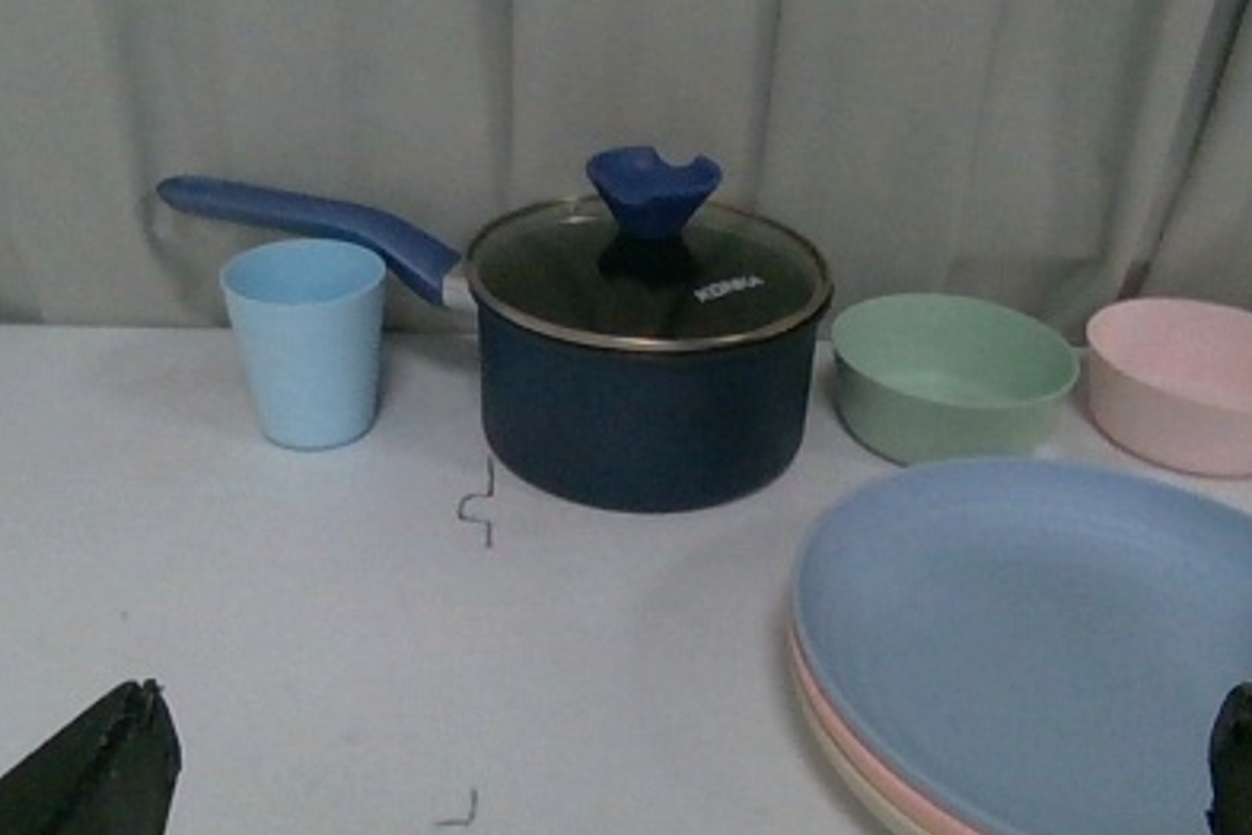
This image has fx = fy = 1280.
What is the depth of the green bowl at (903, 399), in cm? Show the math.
Real size ~ 11.6 cm
Opposite edges: (835, 383), (1077, 369)
Apparent size = sqrt((1077 - 835)**2 + (383 - 369)**2) = 242 px
Depth = focal length * real size / apparent size = 1280 * 11.6 / 242 = 61.4 cm
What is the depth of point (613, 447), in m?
0.56
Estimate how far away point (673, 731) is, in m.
0.46
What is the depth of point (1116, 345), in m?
0.67
